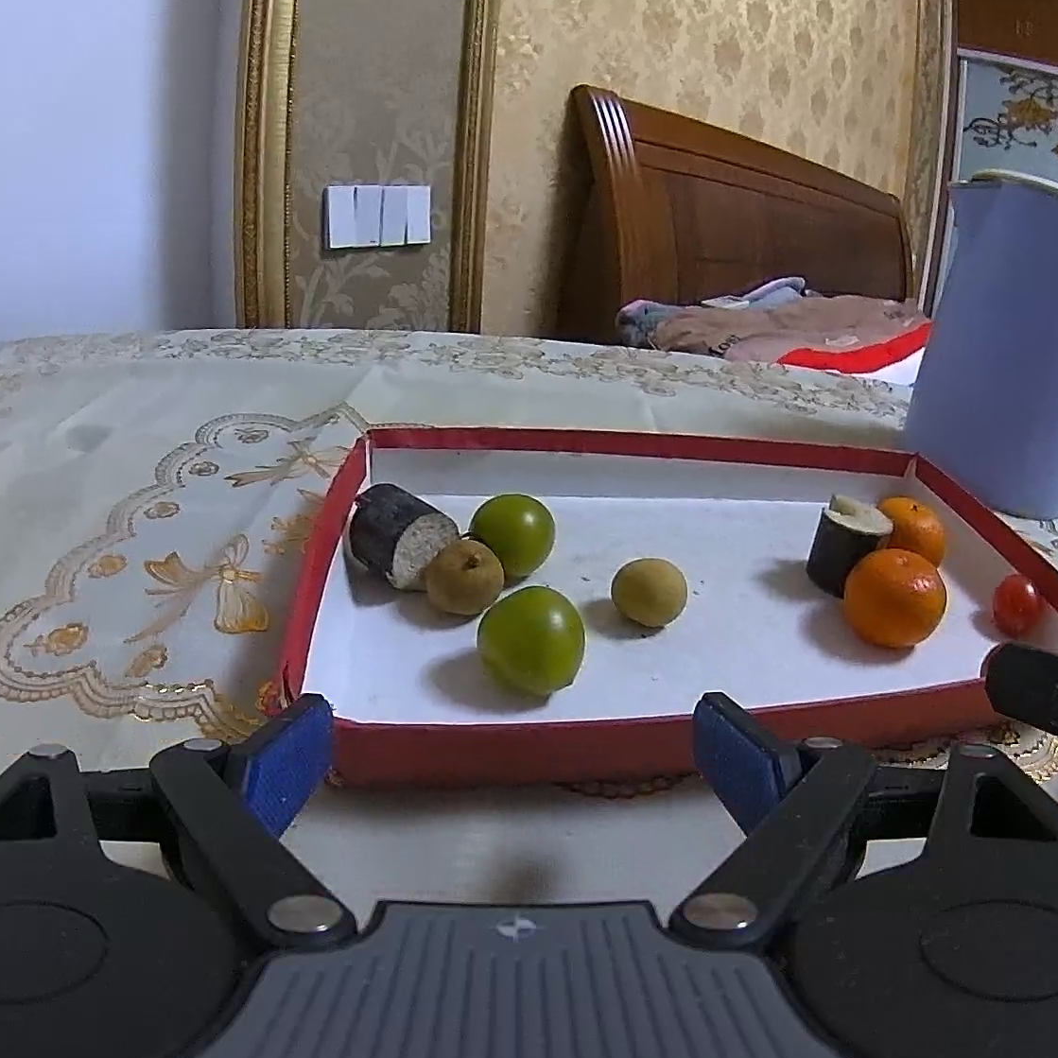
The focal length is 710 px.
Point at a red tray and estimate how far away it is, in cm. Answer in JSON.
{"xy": [734, 510], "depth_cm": 35.6}
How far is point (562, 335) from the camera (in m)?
1.309
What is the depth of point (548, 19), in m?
1.012
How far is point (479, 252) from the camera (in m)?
1.076
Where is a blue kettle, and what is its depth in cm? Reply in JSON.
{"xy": [1012, 394], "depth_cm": 38.2}
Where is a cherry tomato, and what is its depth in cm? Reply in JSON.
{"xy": [1017, 599], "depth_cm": 26.5}
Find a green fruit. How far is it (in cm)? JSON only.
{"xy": [533, 630], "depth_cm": 21.7}
